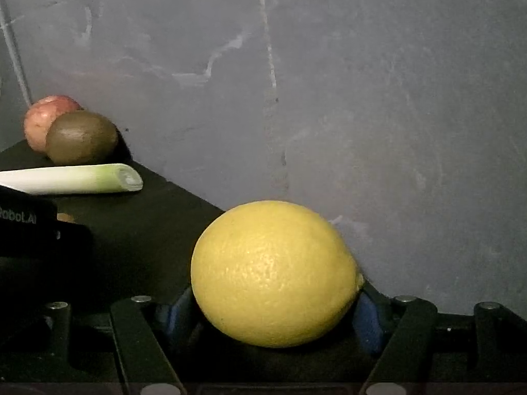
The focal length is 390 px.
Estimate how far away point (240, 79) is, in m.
0.17
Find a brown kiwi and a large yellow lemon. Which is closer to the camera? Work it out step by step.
Brown kiwi: pixel (79, 137), depth ≈ 27.5 cm
Large yellow lemon: pixel (274, 272), depth ≈ 11.4 cm
Comparison: 11.4 < 27.5
Answer: large yellow lemon
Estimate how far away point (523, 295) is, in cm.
11.9
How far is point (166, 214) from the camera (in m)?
0.24
